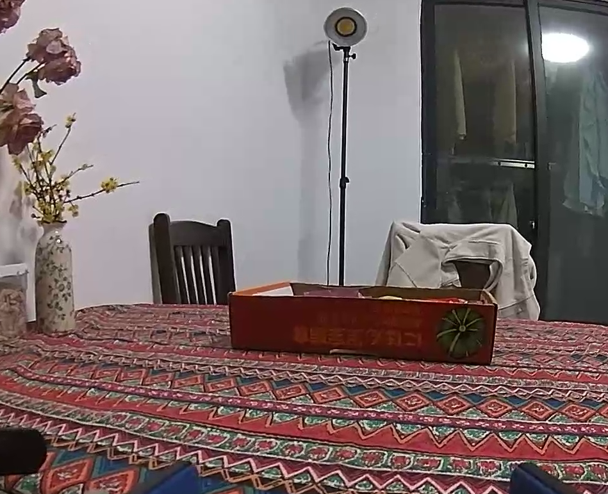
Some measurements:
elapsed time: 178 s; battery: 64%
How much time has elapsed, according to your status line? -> 178 s
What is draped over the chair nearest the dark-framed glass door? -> A light-coloured garment is draped over that chair.
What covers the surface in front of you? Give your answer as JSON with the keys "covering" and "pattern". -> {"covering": "tablecloth", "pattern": "colourful zigzags, diamonds and stripes"}
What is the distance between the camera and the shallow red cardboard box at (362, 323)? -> The distance between the lens and the shallow red cardboard box at (362, 323) is 53 centimetres.
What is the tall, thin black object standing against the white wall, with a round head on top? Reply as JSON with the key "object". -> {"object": "lamp on a stand"}
